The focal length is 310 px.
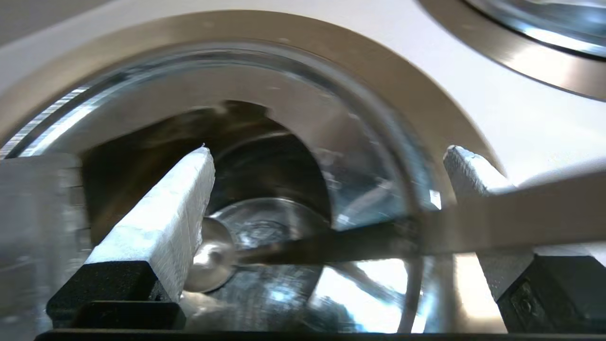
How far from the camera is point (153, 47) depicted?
20.0 cm

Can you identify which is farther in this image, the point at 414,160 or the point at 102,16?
the point at 102,16

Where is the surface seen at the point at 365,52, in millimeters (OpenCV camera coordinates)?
(40, -78, 196)

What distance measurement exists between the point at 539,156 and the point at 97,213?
0.765 ft

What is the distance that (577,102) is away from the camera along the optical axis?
181 millimetres

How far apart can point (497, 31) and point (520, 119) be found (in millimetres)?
70

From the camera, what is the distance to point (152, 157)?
18.2cm

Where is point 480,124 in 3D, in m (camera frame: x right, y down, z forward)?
(0.103, -0.029, 0.177)

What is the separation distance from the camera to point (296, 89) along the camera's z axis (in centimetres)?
18.4

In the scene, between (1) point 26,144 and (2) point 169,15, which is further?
(2) point 169,15

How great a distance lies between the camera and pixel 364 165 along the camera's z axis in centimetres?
16.3

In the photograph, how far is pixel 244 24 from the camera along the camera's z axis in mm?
209

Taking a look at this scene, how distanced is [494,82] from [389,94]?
6.9 centimetres

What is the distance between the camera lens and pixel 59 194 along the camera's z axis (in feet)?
0.484

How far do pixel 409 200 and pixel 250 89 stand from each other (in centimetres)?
11.0

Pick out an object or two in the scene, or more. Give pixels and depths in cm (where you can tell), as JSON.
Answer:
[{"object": "countertop well", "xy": [378, 70], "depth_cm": 18.9}, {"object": "stainless lid", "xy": [294, 142]}, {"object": "dull grey metal strip", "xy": [497, 222]}]

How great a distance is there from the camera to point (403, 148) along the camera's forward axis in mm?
162

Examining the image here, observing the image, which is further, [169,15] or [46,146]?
[169,15]
